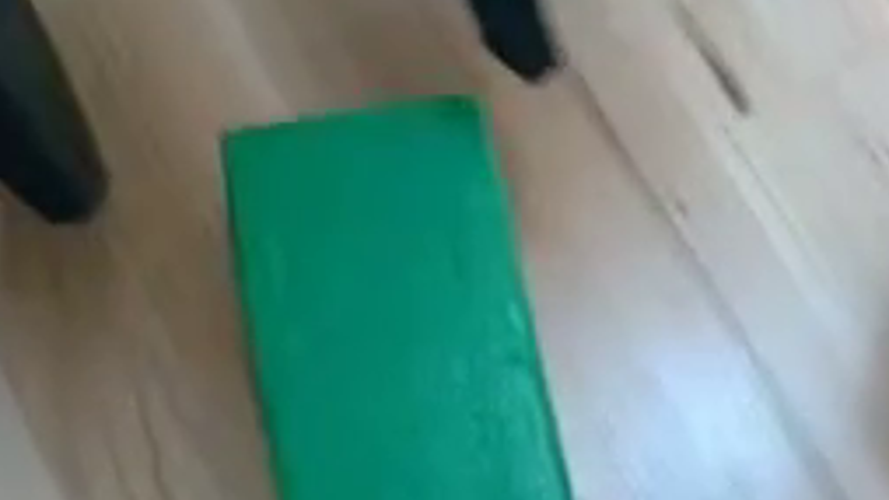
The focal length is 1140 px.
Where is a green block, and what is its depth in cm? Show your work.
Position in the image: (386, 309)
Edges: (264, 417), (537, 356)
Size in pixels = √((537 - 264)² + (417 - 356)²) = 280 px
Real size ≈ 2.9 cm
Depth = focal length × real size / size in pixels = 1140 × 2.9 / 280 = 11.8 cm
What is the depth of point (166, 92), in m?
0.141
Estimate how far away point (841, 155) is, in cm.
14.4
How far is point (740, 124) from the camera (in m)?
0.144
